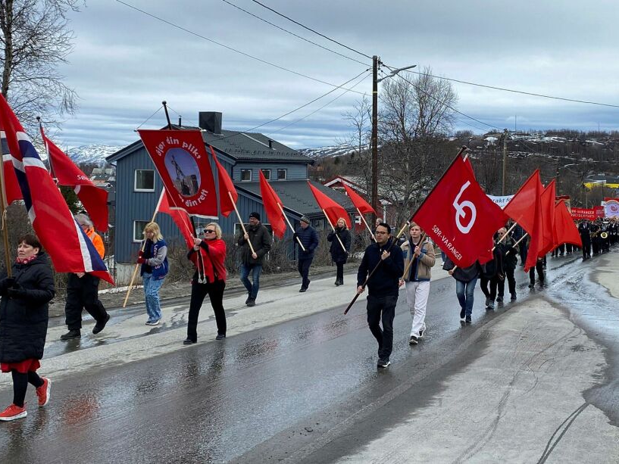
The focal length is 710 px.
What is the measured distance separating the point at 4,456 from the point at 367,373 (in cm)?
431

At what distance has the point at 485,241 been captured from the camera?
10.6 m

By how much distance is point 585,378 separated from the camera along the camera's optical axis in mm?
8570

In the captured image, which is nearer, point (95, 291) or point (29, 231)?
point (95, 291)

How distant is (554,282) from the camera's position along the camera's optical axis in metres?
20.7

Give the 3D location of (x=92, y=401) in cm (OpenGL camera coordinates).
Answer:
(-218, -171, -723)

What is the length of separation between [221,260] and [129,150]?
103 ft

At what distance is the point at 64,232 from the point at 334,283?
39.2 feet

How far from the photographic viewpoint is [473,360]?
9502mm

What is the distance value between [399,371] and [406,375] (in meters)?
0.19

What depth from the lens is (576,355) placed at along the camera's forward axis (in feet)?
32.7

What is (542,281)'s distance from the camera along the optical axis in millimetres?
20250

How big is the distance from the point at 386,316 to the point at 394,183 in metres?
35.6

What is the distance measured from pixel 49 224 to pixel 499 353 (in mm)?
6236

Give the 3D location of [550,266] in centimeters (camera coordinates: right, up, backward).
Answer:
(921, -133, -2699)

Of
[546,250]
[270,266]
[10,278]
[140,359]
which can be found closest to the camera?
[10,278]

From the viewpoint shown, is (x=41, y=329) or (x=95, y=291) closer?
(x=41, y=329)

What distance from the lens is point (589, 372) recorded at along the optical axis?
892 centimetres

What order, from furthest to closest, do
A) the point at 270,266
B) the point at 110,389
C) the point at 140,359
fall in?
the point at 270,266
the point at 140,359
the point at 110,389

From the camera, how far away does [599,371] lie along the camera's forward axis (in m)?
8.98

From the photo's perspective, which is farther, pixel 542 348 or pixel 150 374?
pixel 542 348

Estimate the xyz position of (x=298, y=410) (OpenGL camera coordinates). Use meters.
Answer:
(-0.10, -1.77, -7.06)

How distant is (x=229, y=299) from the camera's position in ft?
50.9
